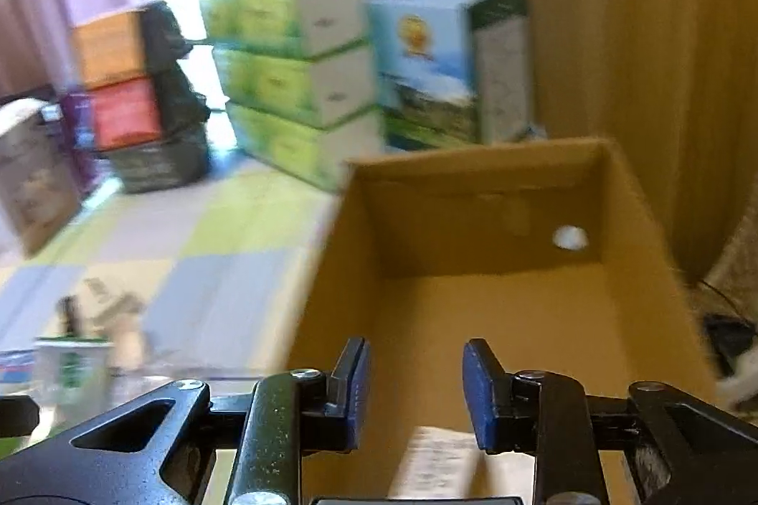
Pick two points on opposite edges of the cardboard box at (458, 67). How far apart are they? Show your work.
Actual size ~ 18.6 cm
Edge pixels: (380, 77), (530, 58)
Size in the image = sqrt((530 - 380)**2 + (77 - 58)**2) = 151 px
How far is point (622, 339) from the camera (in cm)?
40.2
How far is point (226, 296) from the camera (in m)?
0.523
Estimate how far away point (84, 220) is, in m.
0.696
